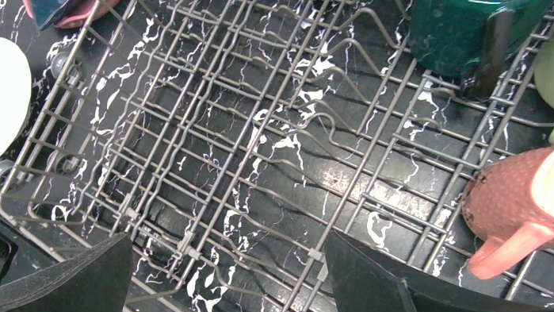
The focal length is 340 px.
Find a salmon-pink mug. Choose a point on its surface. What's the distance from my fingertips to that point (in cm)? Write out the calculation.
Where the fingertips would meet: at (230, 238), depth ≈ 14.9 cm
Salmon-pink mug: at (516, 206), depth ≈ 20.2 cm
Ahead = object depth - fingertip depth = 20.2 - 14.9 = 5.3 cm
Right of the fingertips ≈ 16.9 cm
Down from the fingertips ≈ -1.2 cm
Distance = √(ahead² + right² + down²) = √(5.3² + 16.9² + (-1.2)²) = 17.8 cm
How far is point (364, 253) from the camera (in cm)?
11.0
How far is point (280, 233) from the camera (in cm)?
32.7
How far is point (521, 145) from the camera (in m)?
0.271
